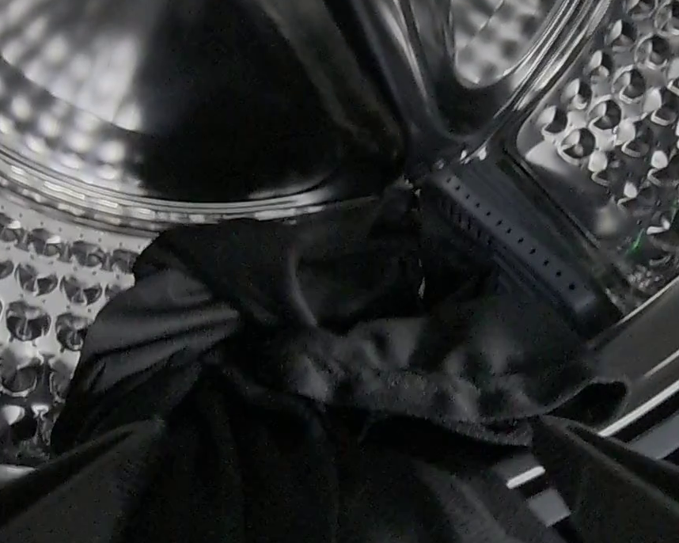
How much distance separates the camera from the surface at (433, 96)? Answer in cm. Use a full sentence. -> Seen from the camera, the surface at (433, 96) lies at a depth of 24.3 cm.
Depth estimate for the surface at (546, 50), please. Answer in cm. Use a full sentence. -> The surface at (546, 50) is at a depth of 24.4 cm.
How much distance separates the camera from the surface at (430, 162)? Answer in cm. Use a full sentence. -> The z-distance from the camera to the surface at (430, 162) is 28.0 cm.
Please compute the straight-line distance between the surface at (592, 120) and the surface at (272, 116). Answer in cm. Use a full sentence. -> The estimated distance from the surface at (272, 116) to the surface at (592, 120) is 21.7 cm.
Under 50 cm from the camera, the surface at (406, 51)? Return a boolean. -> True
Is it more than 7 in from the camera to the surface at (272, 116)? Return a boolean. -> True
